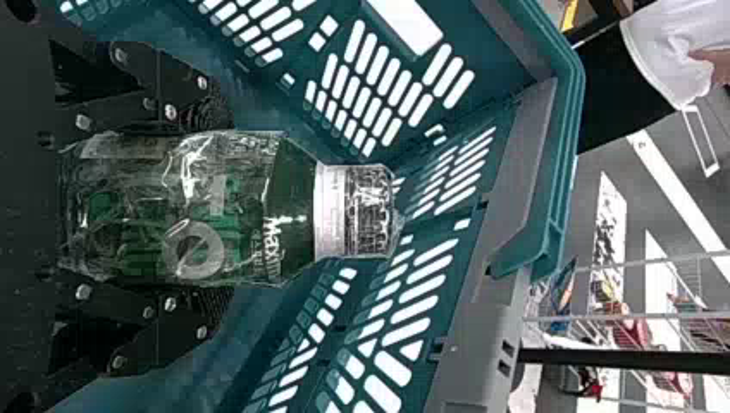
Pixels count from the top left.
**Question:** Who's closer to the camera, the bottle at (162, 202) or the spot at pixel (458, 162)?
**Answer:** the bottle at (162, 202)

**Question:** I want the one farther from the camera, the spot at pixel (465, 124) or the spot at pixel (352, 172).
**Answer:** the spot at pixel (465, 124)

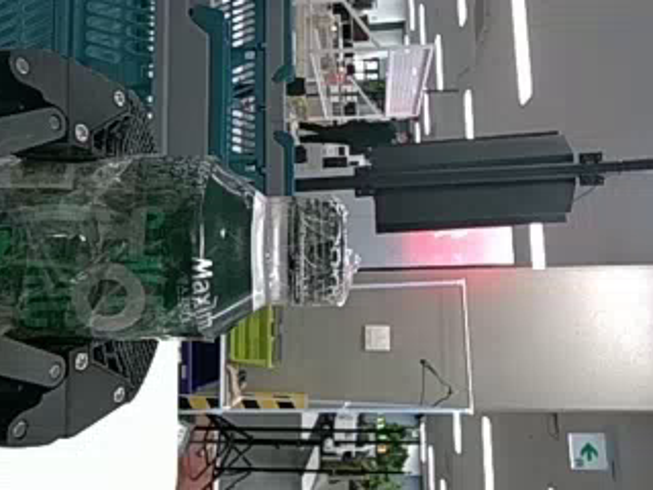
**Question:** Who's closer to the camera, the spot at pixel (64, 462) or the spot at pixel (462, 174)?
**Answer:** the spot at pixel (64, 462)

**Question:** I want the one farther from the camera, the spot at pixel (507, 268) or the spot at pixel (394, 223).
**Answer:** the spot at pixel (507, 268)

